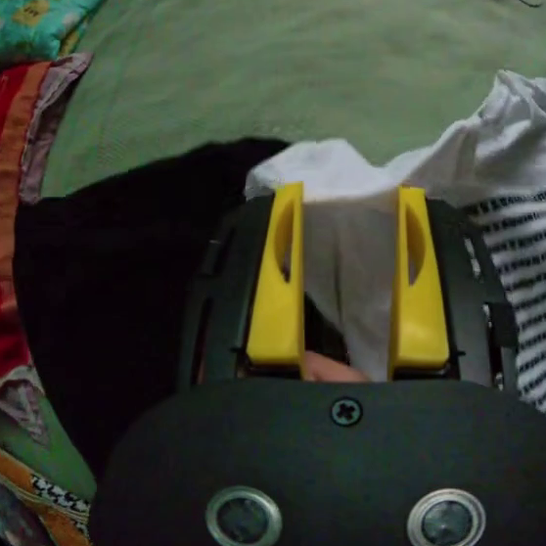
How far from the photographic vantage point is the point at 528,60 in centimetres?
24.7

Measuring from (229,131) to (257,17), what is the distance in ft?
0.80

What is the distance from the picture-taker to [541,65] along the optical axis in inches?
9.47

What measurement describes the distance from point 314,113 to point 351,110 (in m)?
0.05

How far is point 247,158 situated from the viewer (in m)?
0.22

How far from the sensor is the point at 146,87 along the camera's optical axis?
1.146 ft

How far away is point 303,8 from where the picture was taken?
0.32 meters

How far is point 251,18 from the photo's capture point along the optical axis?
33.4 cm

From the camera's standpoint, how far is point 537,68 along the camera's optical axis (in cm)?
24.2

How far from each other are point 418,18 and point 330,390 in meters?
0.56

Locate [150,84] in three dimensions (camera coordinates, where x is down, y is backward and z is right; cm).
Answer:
(-26.8, -34.9, -21.1)

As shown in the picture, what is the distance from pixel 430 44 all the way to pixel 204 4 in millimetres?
432

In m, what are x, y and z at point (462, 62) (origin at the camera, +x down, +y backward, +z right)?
(-0.324, -0.271, 0.285)

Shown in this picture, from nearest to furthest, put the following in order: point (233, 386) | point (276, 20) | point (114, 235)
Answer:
1. point (233, 386)
2. point (114, 235)
3. point (276, 20)

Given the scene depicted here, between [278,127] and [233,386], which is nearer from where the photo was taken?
[233,386]

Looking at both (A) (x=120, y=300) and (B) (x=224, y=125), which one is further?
(B) (x=224, y=125)

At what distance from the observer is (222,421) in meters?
0.06

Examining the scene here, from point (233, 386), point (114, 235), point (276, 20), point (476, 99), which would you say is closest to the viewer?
point (233, 386)

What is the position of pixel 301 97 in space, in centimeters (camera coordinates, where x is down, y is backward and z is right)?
(-21.9, -30.0, 2.7)

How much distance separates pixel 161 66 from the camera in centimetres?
35.1

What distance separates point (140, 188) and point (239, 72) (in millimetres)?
240

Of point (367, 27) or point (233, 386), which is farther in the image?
point (367, 27)

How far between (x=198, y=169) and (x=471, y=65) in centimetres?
44.1
